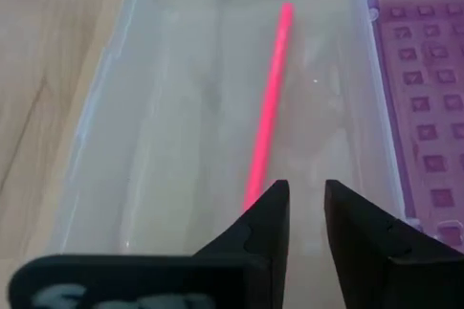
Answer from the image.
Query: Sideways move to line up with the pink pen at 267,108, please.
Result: The left/right gap between the gripper fingers and the pink pen at 267,108 measures 1.5 centimeters left.
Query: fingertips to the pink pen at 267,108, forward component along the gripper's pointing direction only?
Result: Along the tool axis, the pink pen at 267,108 sits beyond the tool tip by 7.1 centimeters.
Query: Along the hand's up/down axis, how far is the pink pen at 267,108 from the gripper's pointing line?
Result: To line the gripper up with the pink pen at 267,108 in its own frame, it must move 1.1 centimeters up.
